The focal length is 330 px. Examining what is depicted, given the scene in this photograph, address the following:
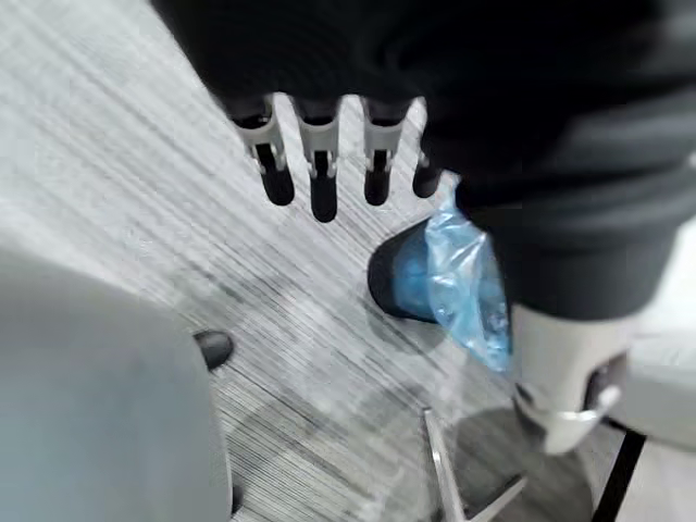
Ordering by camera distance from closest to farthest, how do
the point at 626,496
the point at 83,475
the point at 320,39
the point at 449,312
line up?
1. the point at 320,39
2. the point at 83,475
3. the point at 449,312
4. the point at 626,496

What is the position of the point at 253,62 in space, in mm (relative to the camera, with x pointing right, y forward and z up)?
(-22, 69, 43)

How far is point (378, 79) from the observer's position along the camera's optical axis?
66 millimetres

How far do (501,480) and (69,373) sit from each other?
852mm

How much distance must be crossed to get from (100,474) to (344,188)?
55.2 cm

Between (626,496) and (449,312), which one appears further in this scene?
(626,496)

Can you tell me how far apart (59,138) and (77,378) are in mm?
487

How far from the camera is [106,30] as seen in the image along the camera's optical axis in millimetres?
495

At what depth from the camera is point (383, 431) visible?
2.095ft

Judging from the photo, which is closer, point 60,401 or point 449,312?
point 60,401

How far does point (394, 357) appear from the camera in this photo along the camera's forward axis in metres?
0.657

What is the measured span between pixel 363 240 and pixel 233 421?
0.387m

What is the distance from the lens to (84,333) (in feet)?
0.577

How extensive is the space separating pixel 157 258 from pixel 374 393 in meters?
0.446

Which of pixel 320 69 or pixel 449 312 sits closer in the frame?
pixel 320 69

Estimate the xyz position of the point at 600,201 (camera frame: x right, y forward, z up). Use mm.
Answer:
(34, 47, 10)

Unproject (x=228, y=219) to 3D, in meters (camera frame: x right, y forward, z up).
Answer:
(-0.219, 0.554, 0.087)

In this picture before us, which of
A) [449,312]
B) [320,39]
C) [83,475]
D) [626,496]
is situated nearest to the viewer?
[320,39]

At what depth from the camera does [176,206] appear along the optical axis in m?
0.524

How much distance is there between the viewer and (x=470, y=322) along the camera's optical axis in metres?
0.345

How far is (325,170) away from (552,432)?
0.409 feet

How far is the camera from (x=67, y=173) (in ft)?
1.546

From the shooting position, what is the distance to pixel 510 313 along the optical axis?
0.067 m
